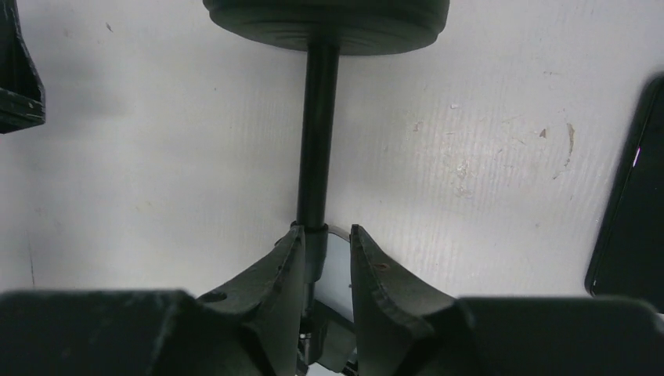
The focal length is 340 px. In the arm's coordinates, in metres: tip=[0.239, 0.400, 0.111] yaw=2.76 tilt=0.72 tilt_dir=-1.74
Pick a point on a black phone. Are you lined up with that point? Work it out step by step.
Black phone: pixel (633, 212)
Going straight down, the gripper lands at: (345, 191)
Offset right in the image ≈ 0.182 m
Offset up in the image ≈ -0.008 m
Image right, in the arm's axes = (cos(yaw), sin(yaw)) = (cos(2.76), sin(2.76)) = (-0.928, 0.372)
Image up, in the arm's axes = (-sin(yaw), cos(yaw)) = (-0.372, -0.928)
Move = offset right · image right + offset up · image up = 0.182 · (-0.928, 0.372) + (-0.008) · (-0.372, -0.928) = (-0.166, 0.075) m
New position = tip + move = (0.239, 0.400) + (-0.166, 0.075) = (0.073, 0.475) m
Distance to move = √((-0.166)² + 0.075²) = 0.182 m
Lined up (within 0.02 m)? 0.182 ≥ 0.02, so no
